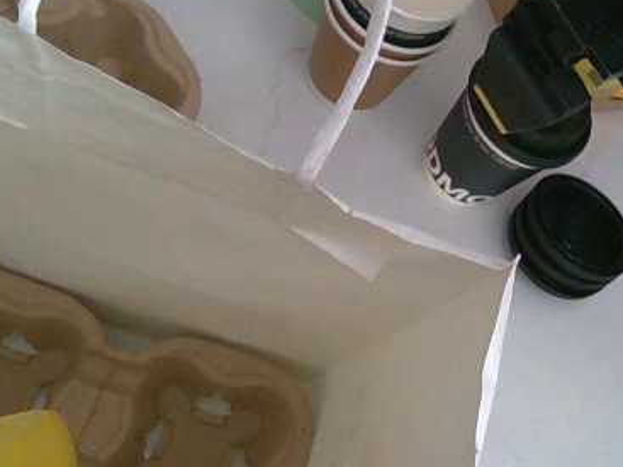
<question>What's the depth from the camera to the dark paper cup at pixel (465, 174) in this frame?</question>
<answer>Approximately 456 mm.</answer>
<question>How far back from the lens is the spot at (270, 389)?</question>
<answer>Approximately 362 mm.</answer>
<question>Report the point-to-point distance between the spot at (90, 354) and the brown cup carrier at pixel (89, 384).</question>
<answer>Approximately 15 mm.</answer>
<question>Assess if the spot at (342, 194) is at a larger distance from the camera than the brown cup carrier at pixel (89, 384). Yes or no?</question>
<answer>Yes.</answer>
